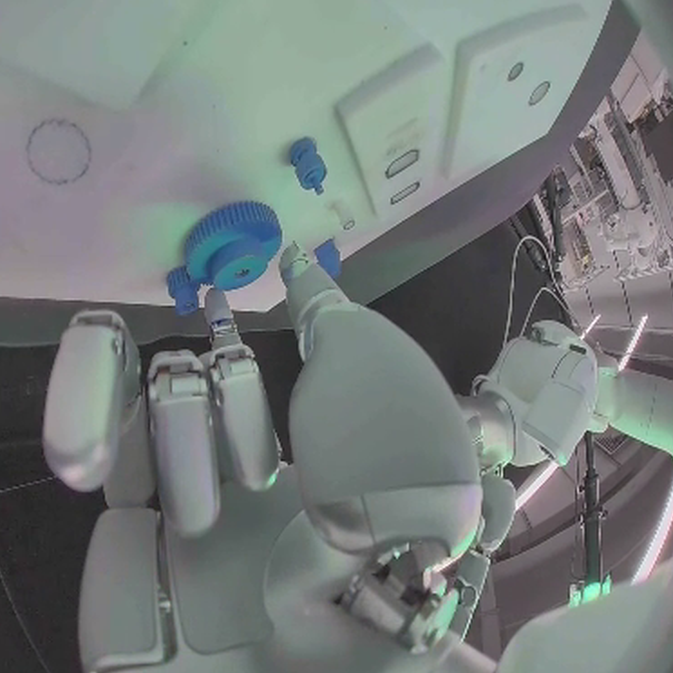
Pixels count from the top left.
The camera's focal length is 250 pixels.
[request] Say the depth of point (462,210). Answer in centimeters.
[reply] 29.9 cm.
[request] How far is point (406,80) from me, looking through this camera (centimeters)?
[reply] 8.5 cm.
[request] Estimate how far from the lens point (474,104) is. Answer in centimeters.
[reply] 10.9 cm.
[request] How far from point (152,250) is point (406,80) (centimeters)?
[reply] 14.5 cm.
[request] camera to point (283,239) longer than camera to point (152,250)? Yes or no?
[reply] Yes.
